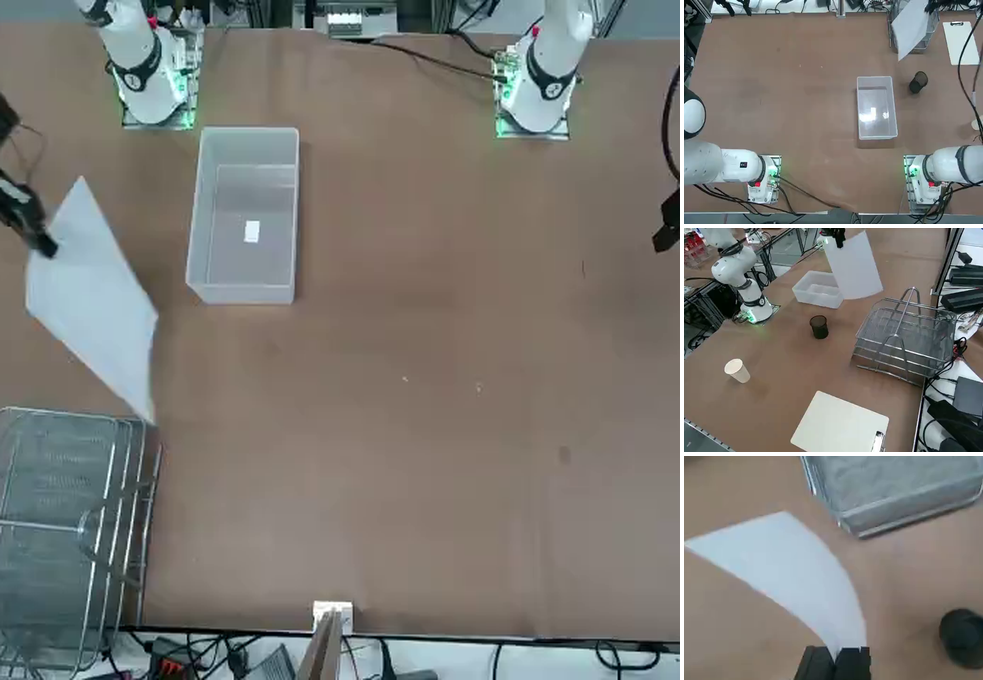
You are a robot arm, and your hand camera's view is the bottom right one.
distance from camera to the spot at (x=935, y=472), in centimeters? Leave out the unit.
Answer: 42.5
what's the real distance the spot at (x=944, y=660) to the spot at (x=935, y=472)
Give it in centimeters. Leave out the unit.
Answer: 35.6
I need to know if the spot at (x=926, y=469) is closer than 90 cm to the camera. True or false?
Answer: True
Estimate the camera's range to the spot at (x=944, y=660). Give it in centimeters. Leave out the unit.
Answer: 57.2
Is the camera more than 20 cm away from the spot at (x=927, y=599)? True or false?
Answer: True
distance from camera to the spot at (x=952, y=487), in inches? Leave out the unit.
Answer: 17.3
